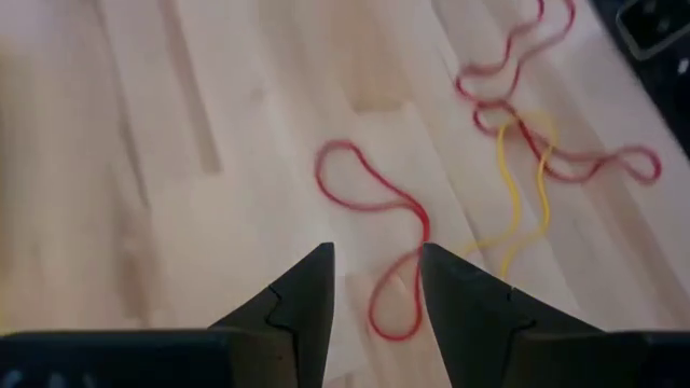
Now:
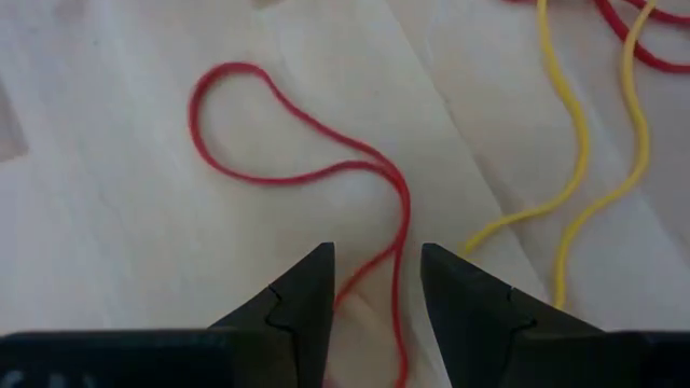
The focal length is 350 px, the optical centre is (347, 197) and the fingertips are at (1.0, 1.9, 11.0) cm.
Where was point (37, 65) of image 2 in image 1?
[233, 126]
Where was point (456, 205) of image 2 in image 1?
[452, 233]
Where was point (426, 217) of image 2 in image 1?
[436, 238]
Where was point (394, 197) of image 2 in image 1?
[420, 225]
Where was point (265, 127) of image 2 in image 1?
[355, 177]
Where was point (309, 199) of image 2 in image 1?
[376, 222]
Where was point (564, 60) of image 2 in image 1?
[510, 166]
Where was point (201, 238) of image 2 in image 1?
[316, 234]
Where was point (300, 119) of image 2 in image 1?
[372, 175]
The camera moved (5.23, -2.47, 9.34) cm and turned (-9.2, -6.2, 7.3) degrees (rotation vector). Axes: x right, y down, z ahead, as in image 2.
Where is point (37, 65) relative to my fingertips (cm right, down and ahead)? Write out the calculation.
In image 1: (233, 126)
Lens distortion: small
With the camera's turn undone = (233, 126) rotated by (9.2, 6.2, -7.3) degrees = (258, 81)
Shift in x = 258 − 37 = 221 px
Pixels from centre = 258 − 347 = -89 px
Depth = (focal length × move right − pixels from centre × move ahead) ÷ shift = (350 × 5.23 − (-89) × 9.34) ÷ 221 = (1830.5 − (-831.26)) ÷ 221 = 2661.76 ÷ 221 = 12.0 cm
Right of the camera ≈ -10.8 cm
Down from the camera ≈ -4.6 cm
From the fingertips = (right, down, depth) − fingertips = (-10.8, -4.6, 12.0) − (1.0, 1.9, 11.0) = (-11.8, -6.5, 1.0) cm
Between the fingers? no
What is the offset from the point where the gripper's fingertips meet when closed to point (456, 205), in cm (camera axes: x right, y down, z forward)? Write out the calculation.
In image 1: (452, 233)
Lens distortion: small
With the camera's turn undone = (452, 233) rotated by (9.2, 6.2, -7.3) degrees = (495, 160)
Shift in y = 160 − 205 = -45 px
Pixels from centre = 160 − 197 = -37 px
Depth = (focal length × move down − pixels from centre × move ahead) ÷ shift = (350 × (-2.47) − (-37) × 9.34) ÷ (-45) = (-864.5 − (-345.58)) ÷ (-45) = -518.92 ÷ (-45) = 11.5 cm
Right of the camera = (x − centre x) × depth ÷ focal length = (456 − 347) × 11.5 ÷ 350 = 3.6 cm
Down from the camera = (y − centre y) × depth ÷ focal length = (205 − 197) × 11.5 ÷ 350 = 0.3 cm
From the fingertips = (right, down, depth) − fingertips = (3.6, 0.3, 11.5) − (1.0, 1.9, 11.0) = (2.6, -1.6, 0.5) cm
Between the fingers? maybe
